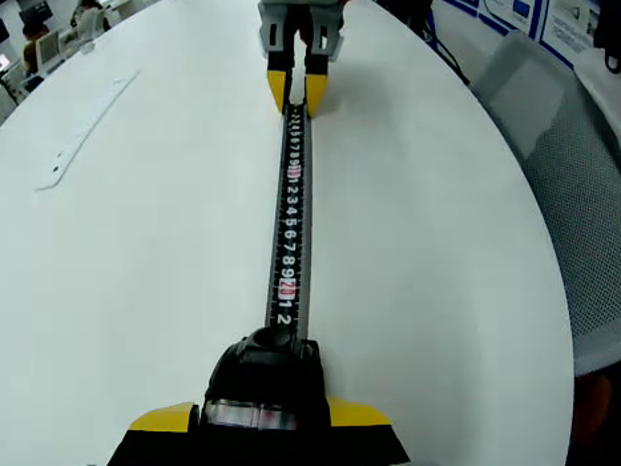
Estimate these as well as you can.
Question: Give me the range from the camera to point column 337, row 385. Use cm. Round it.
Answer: About 15 cm.

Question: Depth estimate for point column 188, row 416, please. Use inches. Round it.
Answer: About 3 in.

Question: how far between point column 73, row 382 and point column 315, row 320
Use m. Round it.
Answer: About 0.19 m.

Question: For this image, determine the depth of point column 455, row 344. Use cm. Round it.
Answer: About 17 cm.

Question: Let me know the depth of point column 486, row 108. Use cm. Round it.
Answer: About 36 cm.

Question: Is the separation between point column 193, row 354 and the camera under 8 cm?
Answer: Nope.

